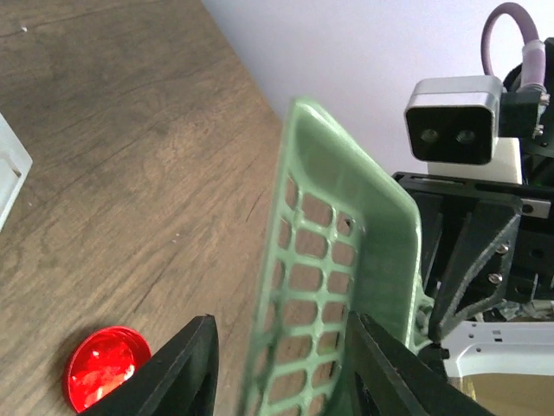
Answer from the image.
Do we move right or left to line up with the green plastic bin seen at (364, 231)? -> right
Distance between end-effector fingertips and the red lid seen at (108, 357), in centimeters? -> ~22.7 cm
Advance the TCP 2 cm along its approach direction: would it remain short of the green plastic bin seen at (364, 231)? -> yes
